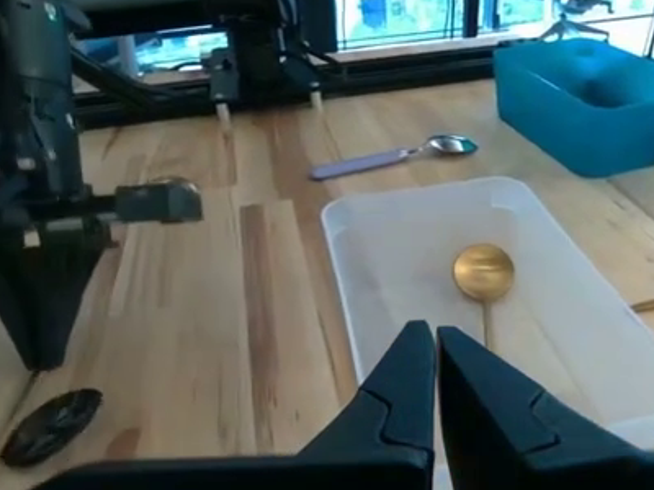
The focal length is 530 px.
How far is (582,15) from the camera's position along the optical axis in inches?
124.37

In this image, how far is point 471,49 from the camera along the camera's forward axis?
2.326 feet

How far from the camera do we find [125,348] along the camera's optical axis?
33.6cm

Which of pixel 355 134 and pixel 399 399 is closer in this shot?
pixel 399 399

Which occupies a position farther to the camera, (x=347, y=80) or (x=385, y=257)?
(x=347, y=80)

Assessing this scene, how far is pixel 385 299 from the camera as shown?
34.5cm

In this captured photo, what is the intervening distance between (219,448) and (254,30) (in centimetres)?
48.2

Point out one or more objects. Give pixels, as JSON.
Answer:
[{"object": "clear bin", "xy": [599, 327]}]

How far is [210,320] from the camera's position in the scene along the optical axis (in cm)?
34.8

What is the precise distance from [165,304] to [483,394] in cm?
32.2

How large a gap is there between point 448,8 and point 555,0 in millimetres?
661

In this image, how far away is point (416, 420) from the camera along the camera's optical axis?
64 mm

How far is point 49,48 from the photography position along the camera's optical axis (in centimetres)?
30.8

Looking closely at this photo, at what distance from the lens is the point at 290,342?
1.063 feet

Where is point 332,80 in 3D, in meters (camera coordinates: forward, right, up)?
(0.654, 0.009, 0.201)

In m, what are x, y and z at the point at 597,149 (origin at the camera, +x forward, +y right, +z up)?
(0.422, 0.228, 0.081)

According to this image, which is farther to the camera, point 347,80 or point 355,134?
point 347,80

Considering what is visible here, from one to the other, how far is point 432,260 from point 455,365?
0.907ft
